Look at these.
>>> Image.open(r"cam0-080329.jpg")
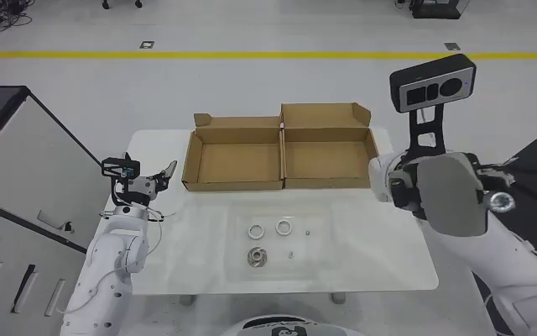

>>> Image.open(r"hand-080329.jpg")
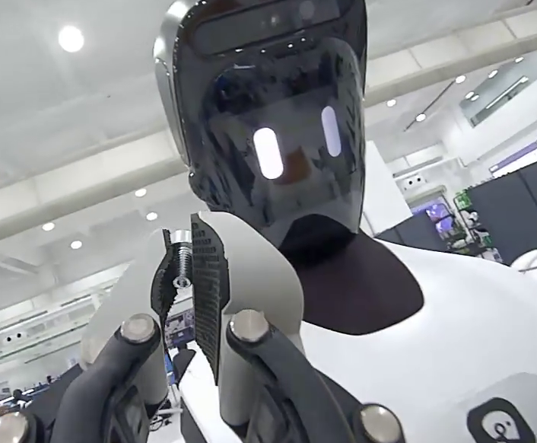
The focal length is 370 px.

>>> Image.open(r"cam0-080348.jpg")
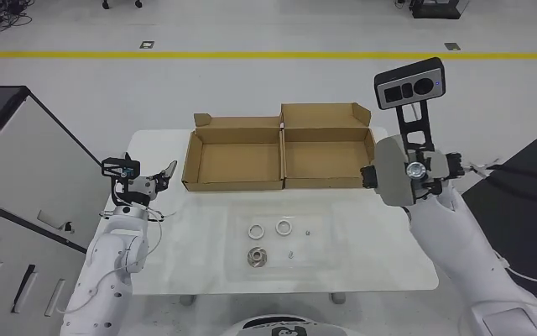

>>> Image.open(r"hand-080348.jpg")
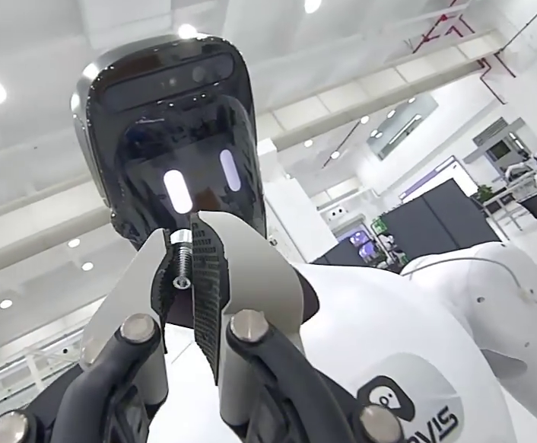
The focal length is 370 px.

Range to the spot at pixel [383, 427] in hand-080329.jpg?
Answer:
~7.1 centimeters.
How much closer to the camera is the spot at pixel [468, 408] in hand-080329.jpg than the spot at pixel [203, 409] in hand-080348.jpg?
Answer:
5.2 centimeters.
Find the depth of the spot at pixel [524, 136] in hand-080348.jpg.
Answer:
~570.4 centimeters.
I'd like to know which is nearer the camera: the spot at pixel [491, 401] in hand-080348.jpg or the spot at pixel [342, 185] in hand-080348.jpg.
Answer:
The spot at pixel [491, 401] in hand-080348.jpg.
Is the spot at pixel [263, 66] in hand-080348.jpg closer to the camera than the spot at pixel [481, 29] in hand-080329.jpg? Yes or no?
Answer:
Yes.
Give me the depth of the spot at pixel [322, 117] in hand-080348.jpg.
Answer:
~541.4 centimeters.
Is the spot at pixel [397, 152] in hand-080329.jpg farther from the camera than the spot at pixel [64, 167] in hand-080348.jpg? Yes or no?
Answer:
Yes.
